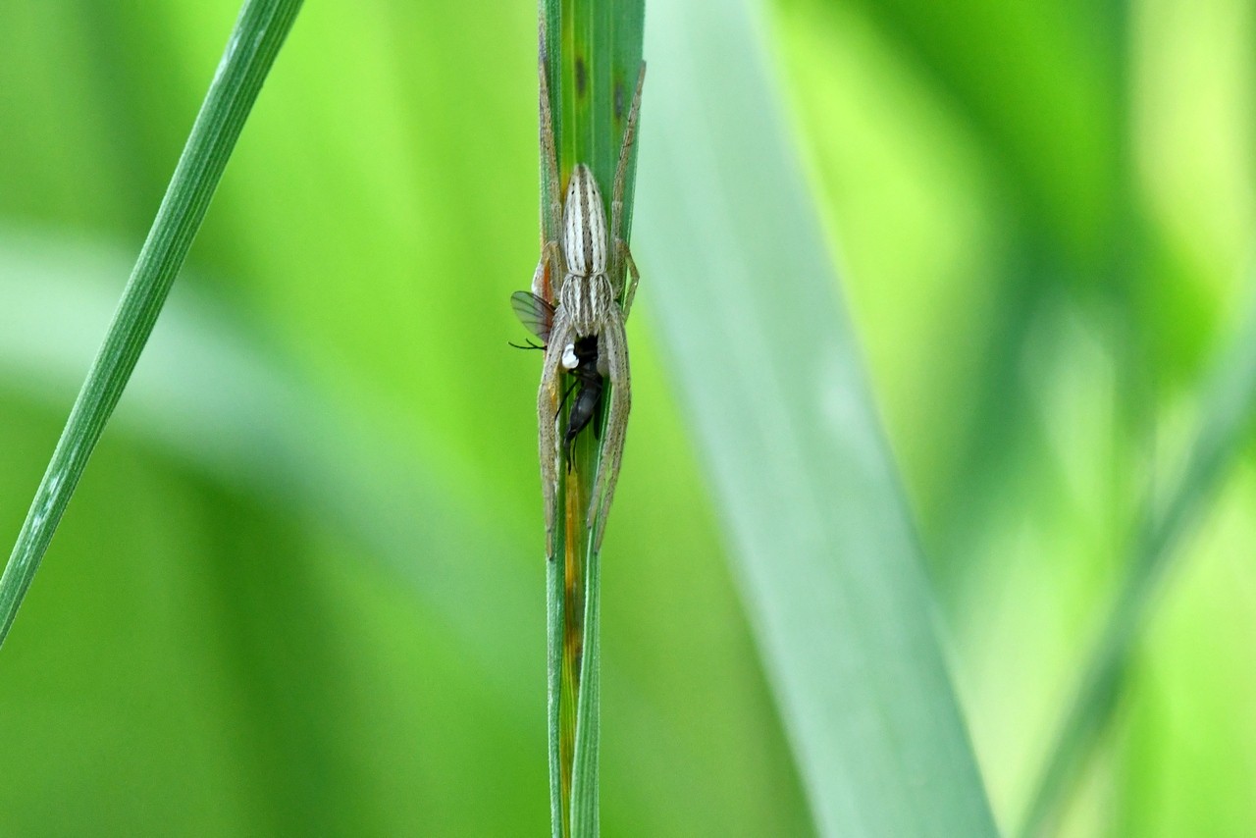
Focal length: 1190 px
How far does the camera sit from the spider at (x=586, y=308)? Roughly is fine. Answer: Close to 6cm.
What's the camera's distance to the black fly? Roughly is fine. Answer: Looks like 6cm.
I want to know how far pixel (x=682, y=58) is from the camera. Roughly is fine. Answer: It's about 6cm away.
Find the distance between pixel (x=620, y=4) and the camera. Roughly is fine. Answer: It's 5cm away.
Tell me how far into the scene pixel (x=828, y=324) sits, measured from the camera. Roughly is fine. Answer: 6cm.
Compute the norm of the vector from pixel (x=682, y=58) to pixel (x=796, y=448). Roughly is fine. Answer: It's about 2cm.
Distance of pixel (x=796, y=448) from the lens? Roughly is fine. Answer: 6cm, roughly.
